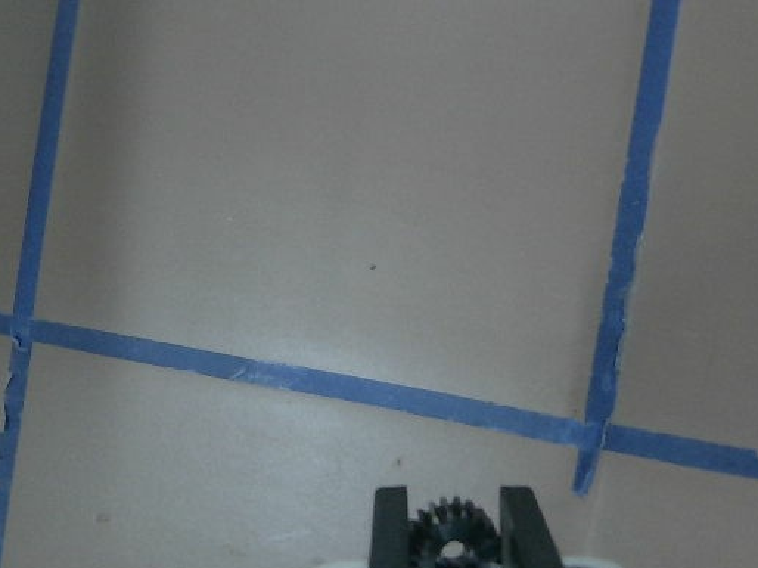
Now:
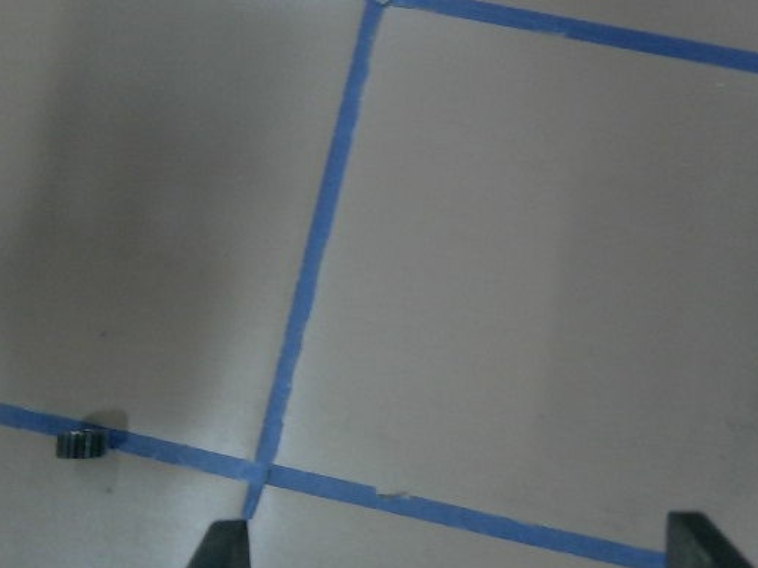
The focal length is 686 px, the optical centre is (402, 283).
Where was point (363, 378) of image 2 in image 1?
[729, 306]
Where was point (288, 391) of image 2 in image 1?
[624, 329]
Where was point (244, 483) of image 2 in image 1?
[572, 448]
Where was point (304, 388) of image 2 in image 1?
[646, 324]
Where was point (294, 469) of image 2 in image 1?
[638, 430]
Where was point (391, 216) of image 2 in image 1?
[754, 84]
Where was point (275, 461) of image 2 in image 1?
[611, 420]
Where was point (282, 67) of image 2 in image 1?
out of view
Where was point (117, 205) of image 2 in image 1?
[379, 108]
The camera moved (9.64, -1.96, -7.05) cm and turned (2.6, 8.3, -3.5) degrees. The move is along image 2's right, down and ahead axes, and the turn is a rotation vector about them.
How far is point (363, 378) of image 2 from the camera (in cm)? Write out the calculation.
Match in image 1: (729, 306)
Lens distortion: small
Without the rotation = (729, 306) rotated by (-2.6, -8.3, 3.5) degrees = (612, 351)
Shift in x = 612 - 363 = 249 px
Pixels from centre = 612 - 402 = 210 px
Depth = (focal length * move right - pixels from centre * move ahead) / shift = (686 * 9.64 - 210 * (-7.05)) / 249 = (6613.04 - (-1480.5)) / 249 = 8093.54 / 249 = 32.5 cm
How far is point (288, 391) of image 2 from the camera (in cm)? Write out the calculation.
Match in image 1: (624, 329)
Lens distortion: small
Without the rotation = (624, 329) rotated by (-2.6, -8.3, 3.5) degrees = (515, 368)
Shift in x = 515 - 288 = 227 px
Pixels from centre = 515 - 402 = 113 px
Depth = (focal length * move right - pixels from centre * move ahead) / shift = (686 * 9.64 - 113 * (-7.05)) / 227 = (6613.04 - (-796.65)) / 227 = 7409.69 / 227 = 32.6 cm
